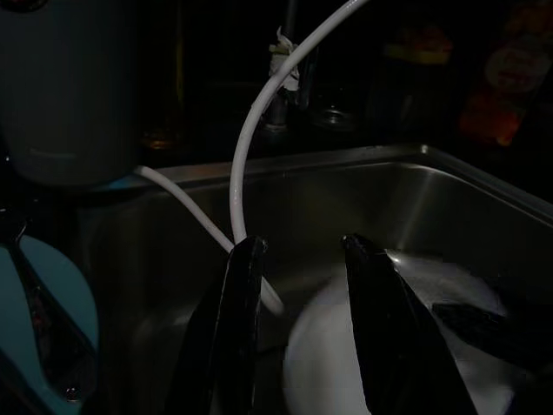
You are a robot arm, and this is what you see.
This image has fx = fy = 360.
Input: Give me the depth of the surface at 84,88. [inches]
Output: 10.5 inches
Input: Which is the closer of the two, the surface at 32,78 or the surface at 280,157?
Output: The surface at 32,78
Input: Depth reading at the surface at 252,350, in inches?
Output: 2.8 inches
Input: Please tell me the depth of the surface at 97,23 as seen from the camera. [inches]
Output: 9.9 inches
